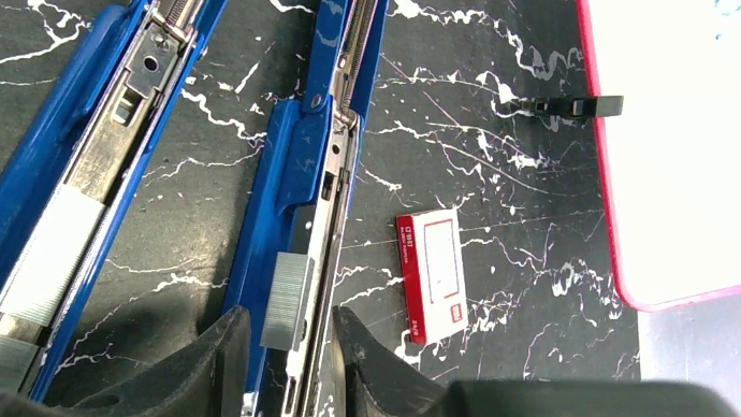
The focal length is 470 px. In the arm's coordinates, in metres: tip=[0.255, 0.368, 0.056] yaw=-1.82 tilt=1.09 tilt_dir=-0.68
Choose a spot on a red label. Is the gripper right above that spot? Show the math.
Red label: pixel (431, 275)
Going straight down, the gripper lands at: (262, 313)
Gap right in the picture ≈ 0.115 m
Gap up in the picture ≈ 0.016 m
Picture right, in the arm's axes = (cos(yaw), sin(yaw)) = (cos(-1.82), sin(-1.82)) = (-0.247, -0.969)
Picture up, in the arm's axes = (-sin(yaw), cos(yaw)) = (0.969, -0.247)
Move = gap right × picture right + gap up × picture up = 0.115 × (-0.247, -0.969) + 0.016 × (0.969, -0.247) = (-0.013, -0.115) m
Target = tip + move = (0.255, 0.368) + (-0.013, -0.115) = (0.242, 0.253) m
Length of the move = √((-0.013)² + (-0.115)²) = 0.116 m
Lined up (within 0.02 m)? 0.116 ≥ 0.02, so no
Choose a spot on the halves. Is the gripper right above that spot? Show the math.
Halves: pixel (114, 138)
Going straight down, the gripper lands at: (262, 313)
Gap right in the picture ≈ -0.051 m
Gap up in the picture ≈ 0.051 m
Picture right, in the arm's axes = (cos(yaw), sin(yaw)) = (cos(-1.82), sin(-1.82)) = (-0.247, -0.969)
Picture up, in the arm's axes = (-sin(yaw), cos(yaw)) = (0.969, -0.247)
Move = gap right × picture right + gap up × picture up = -0.051 × (-0.247, -0.969) + 0.051 × (0.969, -0.247) = (0.062, 0.037) m
Target = tip + move = (0.255, 0.368) + (0.062, 0.037) = (0.317, 0.405) m
Length of the move = √(0.062² + 0.037²) = 0.072 m
Lined up (within 0.02 m)? 0.072 ≥ 0.02, so no
